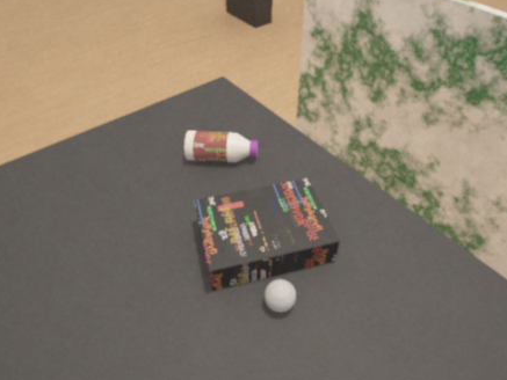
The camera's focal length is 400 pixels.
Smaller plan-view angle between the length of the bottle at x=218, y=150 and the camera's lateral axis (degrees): 6
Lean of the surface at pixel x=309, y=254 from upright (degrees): 1
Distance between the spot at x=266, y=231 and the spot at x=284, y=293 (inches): 3.9
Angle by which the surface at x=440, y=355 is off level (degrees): 0
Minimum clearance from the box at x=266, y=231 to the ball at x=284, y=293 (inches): 0.9
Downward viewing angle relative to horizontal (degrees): 47
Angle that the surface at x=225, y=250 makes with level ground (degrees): 0
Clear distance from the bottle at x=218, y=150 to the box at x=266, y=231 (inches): 4.2
